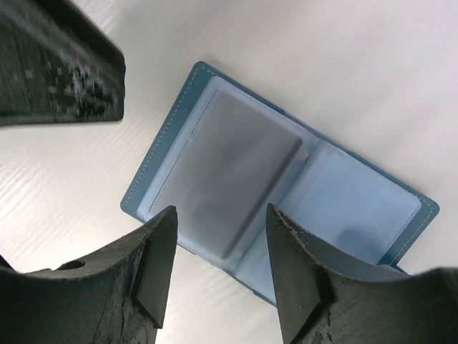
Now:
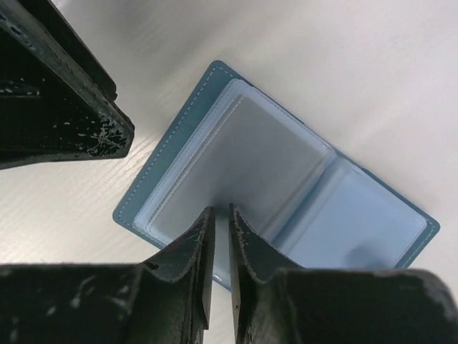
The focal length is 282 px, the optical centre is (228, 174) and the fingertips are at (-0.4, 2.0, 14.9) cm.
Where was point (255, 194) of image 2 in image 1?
[239, 180]
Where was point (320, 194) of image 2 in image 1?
[304, 178]
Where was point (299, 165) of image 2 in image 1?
[278, 150]
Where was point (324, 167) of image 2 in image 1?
[308, 152]
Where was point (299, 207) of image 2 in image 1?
[283, 191]
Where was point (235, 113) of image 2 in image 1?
[214, 106]
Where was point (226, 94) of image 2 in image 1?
[207, 91]
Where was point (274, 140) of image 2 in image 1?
[252, 128]
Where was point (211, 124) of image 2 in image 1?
[196, 118]
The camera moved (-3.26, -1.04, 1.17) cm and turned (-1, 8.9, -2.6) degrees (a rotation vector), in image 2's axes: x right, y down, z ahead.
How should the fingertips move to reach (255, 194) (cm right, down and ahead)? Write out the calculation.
In image 1: (239, 180)
Lens distortion: small
Without the rotation = (239, 180) rotated by (1, -8.9, 2.6) degrees = (195, 175)
Disparity in x = 195 - 255 = -60 px
Pixels from centre = 195 - 228 = -33 px
Depth = (focal length * move right - pixels from centre * move ahead) / disparity = (282 * (-3.26) - (-33) * 1.17) / (-60) = (-919.32 - (-38.61)) / (-60) = -880.71 / (-60) = 14.7 cm
Right of the camera = (x - centre x) * depth / focal length = (255 - 228) * 14.7 / 282 = 1.4 cm
Down from the camera = (y - centre y) * depth / focal length = (194 - 174) * 14.7 / 282 = 1.0 cm
From the fingertips = (right, down, depth) - fingertips = (1.4, 1.0, 14.7) - (-0.4, 2.0, 14.9) = (1.8, -1.0, -0.2) cm
Is that point where the fingertips would close? maybe
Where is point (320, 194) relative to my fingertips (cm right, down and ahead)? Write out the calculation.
In image 1: (304, 178)
Lens distortion: small
Without the rotation = (304, 178) rotated by (1, -8.9, 2.6) degrees = (258, 175)
Disparity in x = 258 - 320 = -62 px
Pixels from centre = 258 - 228 = 30 px
Depth = (focal length * move right - pixels from centre * move ahead) / disparity = (282 * (-3.26) - 30 * 1.17) / (-62) = (-919.32 - 35.1) / (-62) = -954.42 / (-62) = 15.4 cm
Right of the camera = (x - centre x) * depth / focal length = (320 - 228) * 15.4 / 282 = 5.0 cm
Down from the camera = (y - centre y) * depth / focal length = (194 - 174) * 15.4 / 282 = 1.1 cm
From the fingertips = (right, down, depth) - fingertips = (5.0, 1.1, 15.4) - (-0.4, 2.0, 14.9) = (5.4, -0.9, 0.5) cm
Is that point where the fingertips would close? no
